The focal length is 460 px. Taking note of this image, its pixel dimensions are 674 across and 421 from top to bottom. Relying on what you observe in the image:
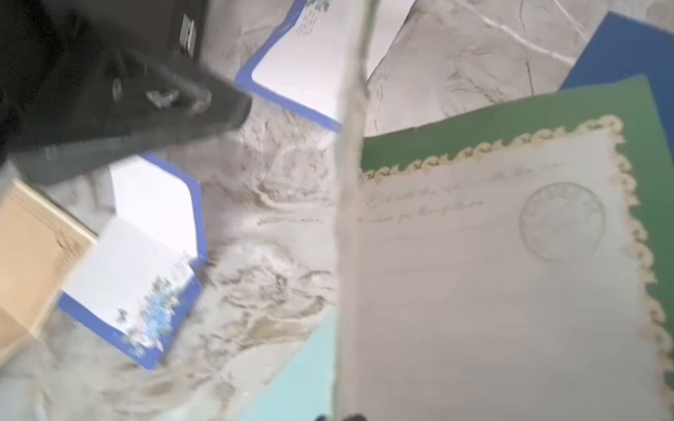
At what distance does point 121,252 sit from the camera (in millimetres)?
412

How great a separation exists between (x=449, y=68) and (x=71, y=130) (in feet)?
1.060

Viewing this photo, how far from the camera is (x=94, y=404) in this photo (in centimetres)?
37.2

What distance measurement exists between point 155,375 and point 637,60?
0.449m

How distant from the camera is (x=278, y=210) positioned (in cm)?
39.2

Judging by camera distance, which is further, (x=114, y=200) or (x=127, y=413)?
(x=114, y=200)

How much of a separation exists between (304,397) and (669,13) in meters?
0.409

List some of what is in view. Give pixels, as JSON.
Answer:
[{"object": "letter paper", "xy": [513, 343]}]

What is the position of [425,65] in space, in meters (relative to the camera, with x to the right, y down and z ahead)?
(0.080, -0.123, 0.405)

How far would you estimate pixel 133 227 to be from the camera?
42.0cm

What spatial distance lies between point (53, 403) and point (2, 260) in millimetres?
148

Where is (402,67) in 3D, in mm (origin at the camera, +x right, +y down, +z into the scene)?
(60, -123, 411)

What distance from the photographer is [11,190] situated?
0.468 m

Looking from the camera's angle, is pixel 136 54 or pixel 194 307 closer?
pixel 136 54

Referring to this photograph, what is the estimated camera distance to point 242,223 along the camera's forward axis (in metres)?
0.395

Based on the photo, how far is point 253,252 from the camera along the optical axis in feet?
1.257

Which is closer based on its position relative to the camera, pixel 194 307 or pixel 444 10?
pixel 194 307

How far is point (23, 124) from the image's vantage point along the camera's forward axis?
6.02 inches
